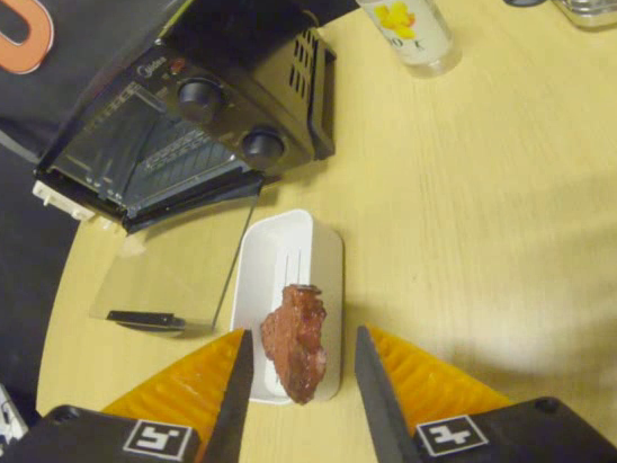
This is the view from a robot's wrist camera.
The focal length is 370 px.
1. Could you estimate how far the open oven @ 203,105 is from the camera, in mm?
Maybe 256mm.
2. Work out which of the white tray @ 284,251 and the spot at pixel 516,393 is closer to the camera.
The spot at pixel 516,393, I think.
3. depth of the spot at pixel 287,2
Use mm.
382mm or so.
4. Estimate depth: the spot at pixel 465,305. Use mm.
Depth: 216mm.
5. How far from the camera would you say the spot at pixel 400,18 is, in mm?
Estimated at 252mm.
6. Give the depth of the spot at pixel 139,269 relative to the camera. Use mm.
Depth: 490mm.
